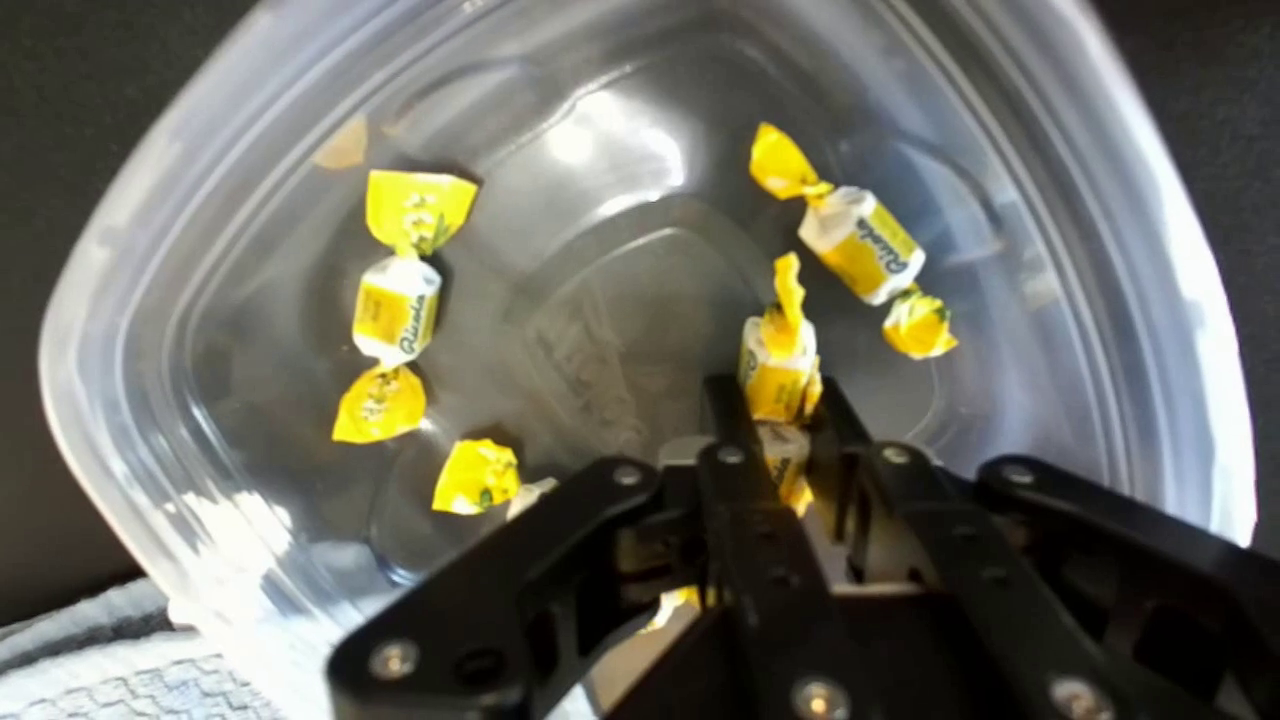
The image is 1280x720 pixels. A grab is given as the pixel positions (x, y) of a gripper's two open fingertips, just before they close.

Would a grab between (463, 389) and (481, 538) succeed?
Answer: Yes

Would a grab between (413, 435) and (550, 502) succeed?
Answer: No

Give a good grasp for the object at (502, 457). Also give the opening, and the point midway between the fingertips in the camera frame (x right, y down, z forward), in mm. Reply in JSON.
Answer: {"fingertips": [[464, 408], [482, 523]], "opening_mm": 33, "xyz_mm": [-42, 26, 181]}

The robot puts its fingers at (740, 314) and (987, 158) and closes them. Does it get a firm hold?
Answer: Yes

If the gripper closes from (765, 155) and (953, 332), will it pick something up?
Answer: No

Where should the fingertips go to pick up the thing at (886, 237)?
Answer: [[785, 298], [939, 178]]

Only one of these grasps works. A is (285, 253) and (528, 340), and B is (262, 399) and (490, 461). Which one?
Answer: A

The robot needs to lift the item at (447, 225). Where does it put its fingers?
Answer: [[326, 291], [485, 334]]

